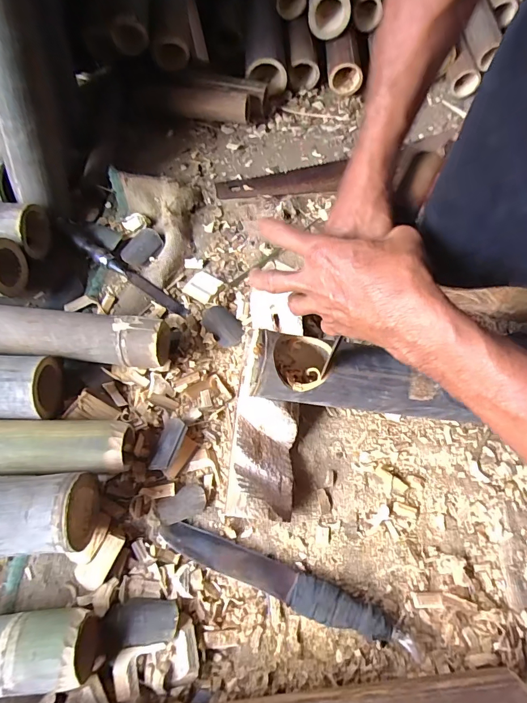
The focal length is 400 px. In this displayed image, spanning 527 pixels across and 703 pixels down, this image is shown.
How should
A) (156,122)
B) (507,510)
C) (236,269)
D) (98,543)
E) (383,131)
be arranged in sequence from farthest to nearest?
(156,122) → (236,269) → (507,510) → (98,543) → (383,131)

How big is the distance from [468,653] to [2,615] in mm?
455

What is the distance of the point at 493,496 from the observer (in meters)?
0.464

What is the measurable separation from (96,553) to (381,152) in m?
0.467

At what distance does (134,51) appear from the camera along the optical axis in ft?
2.167

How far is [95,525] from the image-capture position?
0.425 metres

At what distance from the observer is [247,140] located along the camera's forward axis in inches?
27.72

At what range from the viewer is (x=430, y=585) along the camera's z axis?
429 millimetres

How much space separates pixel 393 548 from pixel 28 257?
581 mm

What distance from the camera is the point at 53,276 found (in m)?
0.546

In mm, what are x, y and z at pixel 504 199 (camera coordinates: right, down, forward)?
(168, -106, 277)

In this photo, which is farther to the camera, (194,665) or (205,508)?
(205,508)

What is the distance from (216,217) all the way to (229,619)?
53.2cm

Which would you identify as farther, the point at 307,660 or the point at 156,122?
the point at 156,122

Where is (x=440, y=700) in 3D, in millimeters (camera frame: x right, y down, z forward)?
(151, 299, 341)

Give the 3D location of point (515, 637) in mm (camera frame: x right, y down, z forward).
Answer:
(257, 291, 405)

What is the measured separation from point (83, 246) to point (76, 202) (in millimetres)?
96

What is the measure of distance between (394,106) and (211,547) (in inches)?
17.61

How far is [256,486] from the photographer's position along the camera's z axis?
42.3 cm

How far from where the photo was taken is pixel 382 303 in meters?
0.276

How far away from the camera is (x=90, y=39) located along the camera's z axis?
26.53 inches

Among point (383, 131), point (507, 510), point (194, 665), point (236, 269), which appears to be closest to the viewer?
point (383, 131)
